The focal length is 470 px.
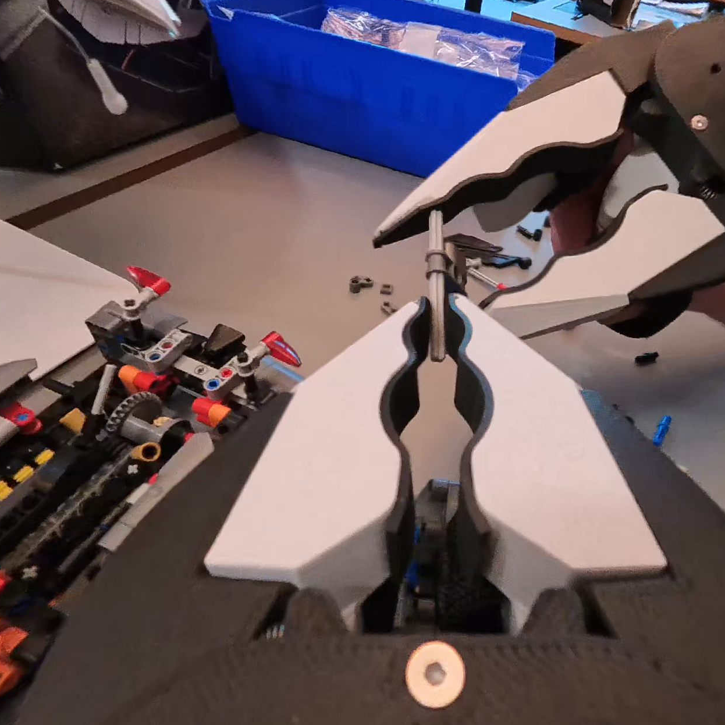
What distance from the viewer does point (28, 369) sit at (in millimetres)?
208

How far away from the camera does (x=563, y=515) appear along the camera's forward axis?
0.067 metres

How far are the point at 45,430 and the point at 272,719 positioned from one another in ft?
0.624

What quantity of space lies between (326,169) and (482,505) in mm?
424

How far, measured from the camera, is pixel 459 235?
36.9cm

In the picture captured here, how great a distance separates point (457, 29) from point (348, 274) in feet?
1.233

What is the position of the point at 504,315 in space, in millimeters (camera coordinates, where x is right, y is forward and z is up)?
(47, 145, 15)

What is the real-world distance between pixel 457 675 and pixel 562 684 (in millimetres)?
11

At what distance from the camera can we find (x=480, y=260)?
342 mm

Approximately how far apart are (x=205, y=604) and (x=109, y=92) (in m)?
0.274

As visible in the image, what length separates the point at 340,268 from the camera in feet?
1.111

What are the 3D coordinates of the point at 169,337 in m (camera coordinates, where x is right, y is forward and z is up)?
(-0.087, 0.241, 0.012)

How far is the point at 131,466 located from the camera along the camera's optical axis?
19.2 cm

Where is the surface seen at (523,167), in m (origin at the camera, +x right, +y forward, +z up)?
(0.059, 0.156, 0.069)

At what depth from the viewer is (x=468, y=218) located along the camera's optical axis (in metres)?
0.392

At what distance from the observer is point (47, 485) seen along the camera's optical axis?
0.609 feet

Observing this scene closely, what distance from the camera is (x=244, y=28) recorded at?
0.412 meters
